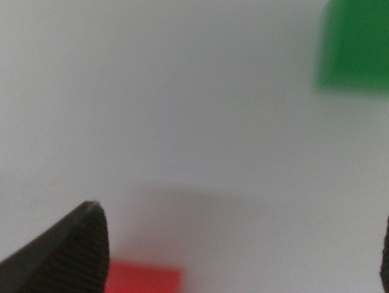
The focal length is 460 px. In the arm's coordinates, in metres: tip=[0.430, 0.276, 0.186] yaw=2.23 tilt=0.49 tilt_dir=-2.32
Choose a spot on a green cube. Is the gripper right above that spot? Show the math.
Green cube: pixel (379, 35)
Spot straight below the gripper: (255, 199)
Error right in the image ~ 0.064 m
Error up in the image ~ 0.086 m
Image right, in the arm's axes = (cos(yaw), sin(yaw)) = (cos(2.23), sin(2.23)) = (-0.612, 0.790)
Image up, in the arm's axes = (-sin(yaw), cos(yaw)) = (-0.790, -0.612)
Move = error right * image right + error up * image up = 0.064 * (-0.612, 0.790) + 0.086 * (-0.790, -0.612) = (-0.107, -0.002) m
Target = tip + move = (0.430, 0.276) + (-0.107, -0.002) = (0.323, 0.274) m
Distance to move = sqrt((-0.107)**2 + (-0.002)**2) = 0.107 m
Lined up (within 0.02 m)? 0.107 >= 0.02, so no
